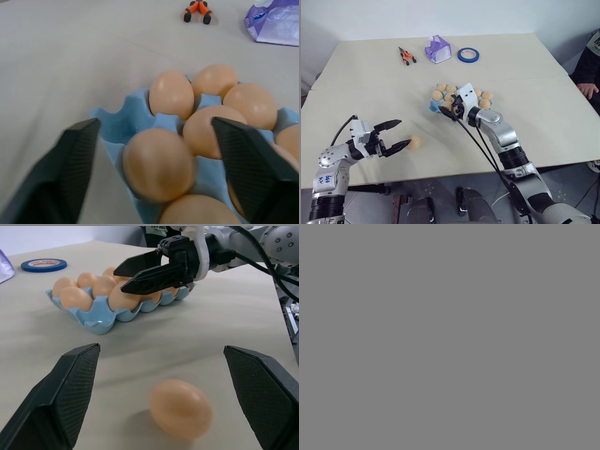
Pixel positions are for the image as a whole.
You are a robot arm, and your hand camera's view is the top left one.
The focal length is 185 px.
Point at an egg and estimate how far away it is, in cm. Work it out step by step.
Location: (159, 163)
Endpoints: (138, 132), (177, 197)
Apparent size = √((177 - 138)² + (197 - 132)²) = 76 px
Actual size ≈ 4.6 cm
Depth = focal length × actual size / apparent size = 185 × 4.6 / 76 = 11.2 cm
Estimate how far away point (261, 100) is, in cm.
13.9
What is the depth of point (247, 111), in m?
0.14
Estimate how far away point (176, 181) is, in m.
0.10
